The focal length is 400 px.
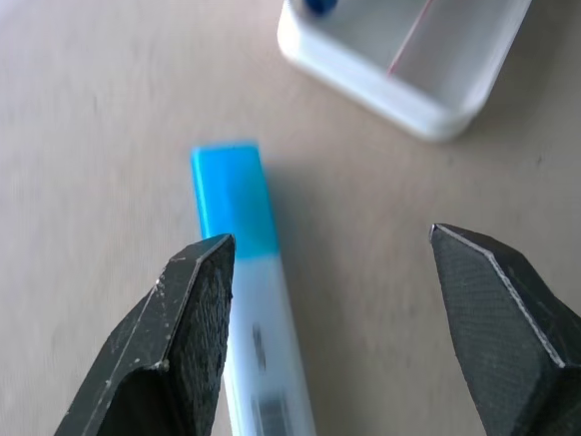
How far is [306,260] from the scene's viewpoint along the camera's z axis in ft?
0.451

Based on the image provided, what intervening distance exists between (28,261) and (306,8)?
0.137m

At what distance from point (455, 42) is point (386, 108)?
1.93 inches

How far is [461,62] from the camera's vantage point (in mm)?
167

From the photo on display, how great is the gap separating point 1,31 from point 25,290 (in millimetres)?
99

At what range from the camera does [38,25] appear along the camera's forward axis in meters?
0.151

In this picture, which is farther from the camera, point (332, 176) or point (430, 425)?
point (332, 176)

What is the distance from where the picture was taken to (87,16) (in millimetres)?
155

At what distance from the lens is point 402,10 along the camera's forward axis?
17.0 cm

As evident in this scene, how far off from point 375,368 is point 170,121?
0.114 m

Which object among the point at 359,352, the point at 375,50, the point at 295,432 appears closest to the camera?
the point at 295,432

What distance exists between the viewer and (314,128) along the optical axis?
15.4 centimetres

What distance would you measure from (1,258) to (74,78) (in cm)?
6.9

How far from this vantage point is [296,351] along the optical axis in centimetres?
11.7

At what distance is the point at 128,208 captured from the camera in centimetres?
13.5

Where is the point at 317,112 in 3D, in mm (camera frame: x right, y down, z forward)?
(11, -42, 156)

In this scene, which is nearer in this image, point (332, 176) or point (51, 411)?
point (51, 411)

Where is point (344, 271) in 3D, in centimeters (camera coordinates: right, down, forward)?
(1.9, 1.9, 13.8)

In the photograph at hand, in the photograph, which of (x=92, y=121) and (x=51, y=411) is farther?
(x=92, y=121)

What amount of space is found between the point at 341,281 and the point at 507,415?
0.075m

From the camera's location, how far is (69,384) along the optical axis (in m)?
0.116

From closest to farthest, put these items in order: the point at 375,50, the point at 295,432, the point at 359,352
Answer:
the point at 295,432 < the point at 359,352 < the point at 375,50

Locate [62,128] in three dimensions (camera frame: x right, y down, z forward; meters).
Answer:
(-0.081, -0.032, 0.141)
